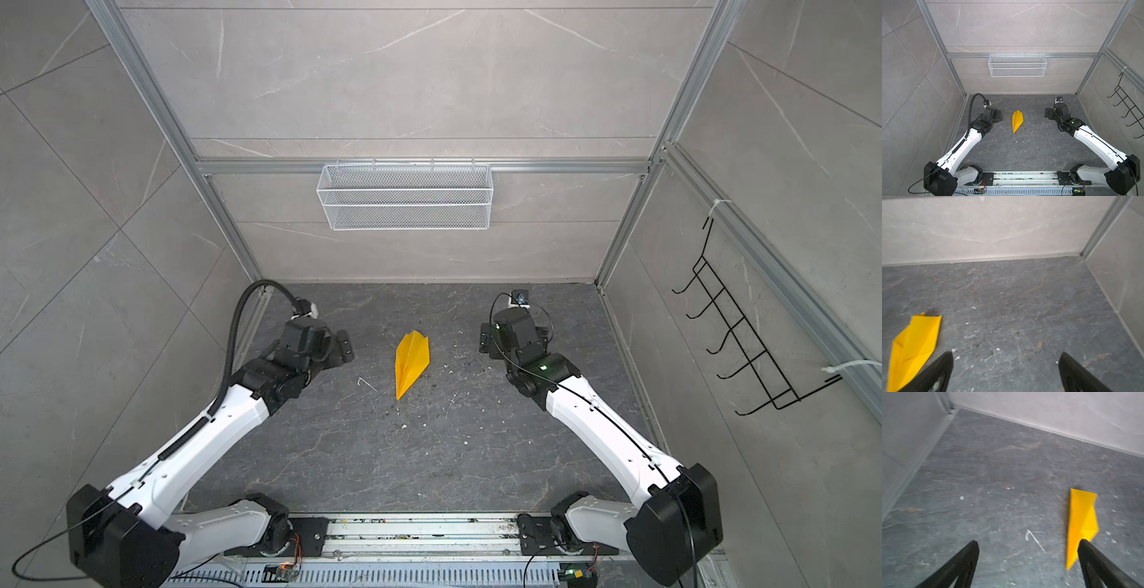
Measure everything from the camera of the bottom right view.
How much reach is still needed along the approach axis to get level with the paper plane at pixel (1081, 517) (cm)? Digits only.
16.5
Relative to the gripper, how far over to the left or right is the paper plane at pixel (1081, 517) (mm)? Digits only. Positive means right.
+147
